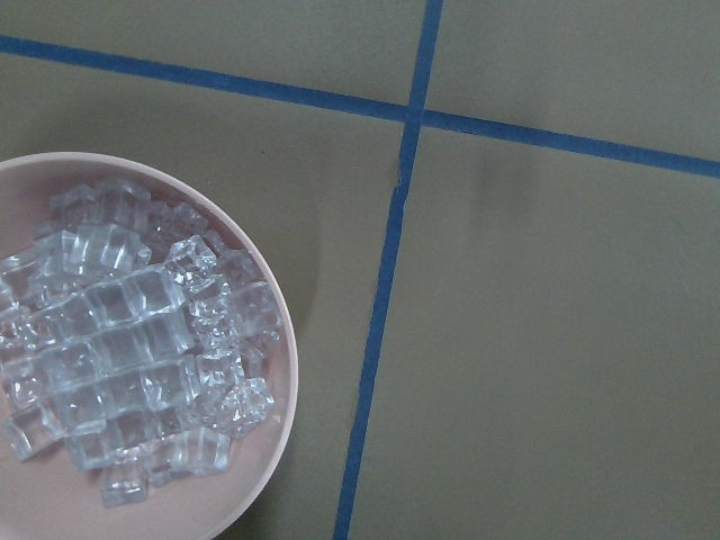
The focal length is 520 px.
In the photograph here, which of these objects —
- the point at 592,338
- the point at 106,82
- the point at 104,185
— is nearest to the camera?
the point at 104,185

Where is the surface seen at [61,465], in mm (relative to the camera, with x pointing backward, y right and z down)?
(-300, -174, 114)

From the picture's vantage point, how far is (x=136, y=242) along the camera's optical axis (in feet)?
0.894

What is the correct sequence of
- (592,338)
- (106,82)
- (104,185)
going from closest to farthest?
(104,185), (106,82), (592,338)

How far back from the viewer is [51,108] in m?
0.320

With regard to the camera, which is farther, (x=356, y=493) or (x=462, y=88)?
(x=356, y=493)

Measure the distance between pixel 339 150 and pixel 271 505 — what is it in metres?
0.241

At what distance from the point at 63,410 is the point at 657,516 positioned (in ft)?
1.272

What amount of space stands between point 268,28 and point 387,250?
0.154 metres

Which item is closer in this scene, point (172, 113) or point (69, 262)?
point (69, 262)

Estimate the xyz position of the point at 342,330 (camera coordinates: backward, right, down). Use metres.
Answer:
(-0.339, -0.012, 0.040)

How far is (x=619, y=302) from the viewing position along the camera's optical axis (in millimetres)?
342

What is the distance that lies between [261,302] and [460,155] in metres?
0.156

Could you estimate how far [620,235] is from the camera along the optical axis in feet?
1.104

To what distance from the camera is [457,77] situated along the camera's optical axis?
1.060ft

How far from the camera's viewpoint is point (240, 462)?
289 mm

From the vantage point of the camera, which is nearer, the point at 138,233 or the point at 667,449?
the point at 138,233

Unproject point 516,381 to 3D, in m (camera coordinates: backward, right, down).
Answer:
(-0.346, 0.103, 0.076)

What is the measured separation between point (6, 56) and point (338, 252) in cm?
23.5

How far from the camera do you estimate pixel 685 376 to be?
348 mm

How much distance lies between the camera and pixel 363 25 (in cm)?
31.8

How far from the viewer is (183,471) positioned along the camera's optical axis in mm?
294

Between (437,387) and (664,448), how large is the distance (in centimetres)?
16.3
